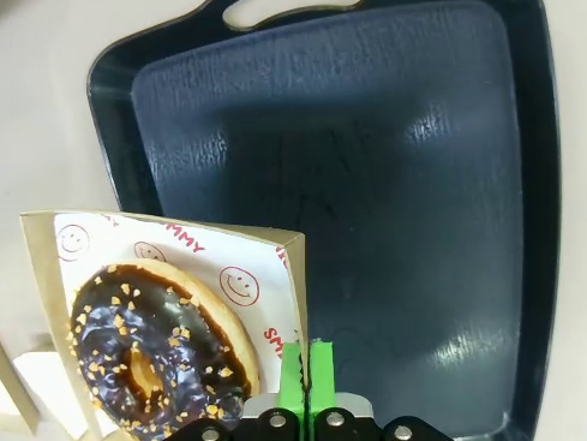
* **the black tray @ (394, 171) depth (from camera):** 27 cm
